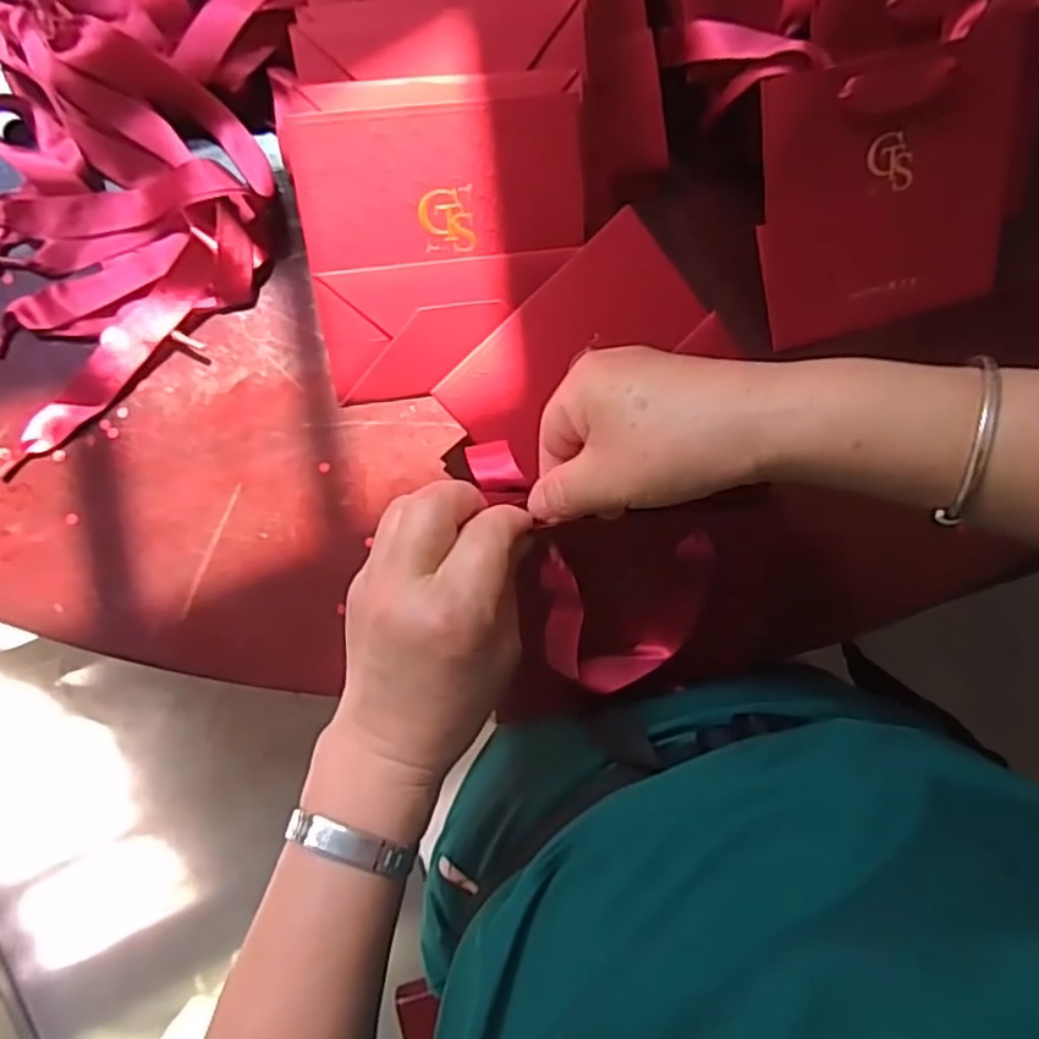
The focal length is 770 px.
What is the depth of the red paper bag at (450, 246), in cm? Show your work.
Edge pixels: (344, 110), (344, 400)
Actual span ≈ 14.6 cm
Apparent span = 400 − 110 = 290 px
Depth = focal length × actual span / apparent span = 770 × 14.6 / 290 = 38.8 cm
